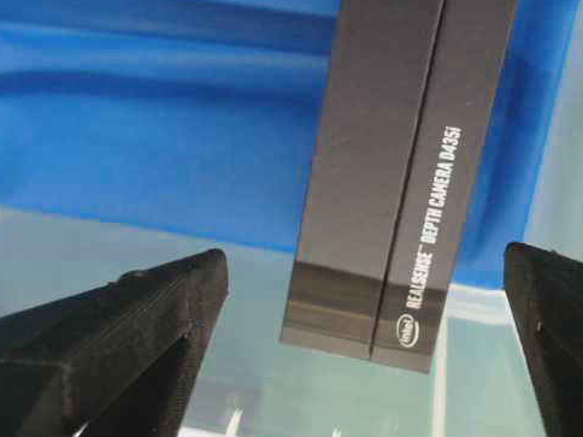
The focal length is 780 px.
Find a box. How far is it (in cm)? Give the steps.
Pixel: (406, 140)
Edges: (321, 120), (481, 154)
Size in pixels = √((481 − 321)² + (154 − 120)²) = 164 px
True size ≈ 5.1 cm
Distance = focal length × true size / size in pixels = 780 × 5.1 / 164 = 24.3 cm
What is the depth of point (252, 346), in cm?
31.0
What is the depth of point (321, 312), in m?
0.26
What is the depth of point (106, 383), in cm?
10.6
